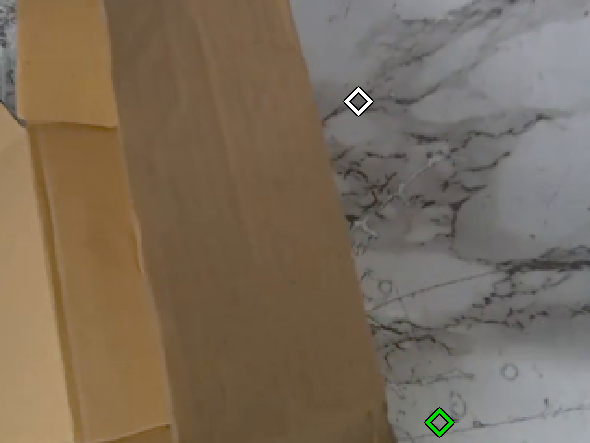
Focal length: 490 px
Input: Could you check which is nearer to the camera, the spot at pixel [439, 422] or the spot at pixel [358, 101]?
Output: the spot at pixel [439, 422]
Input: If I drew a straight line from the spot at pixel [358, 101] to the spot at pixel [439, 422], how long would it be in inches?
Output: 5.0 inches
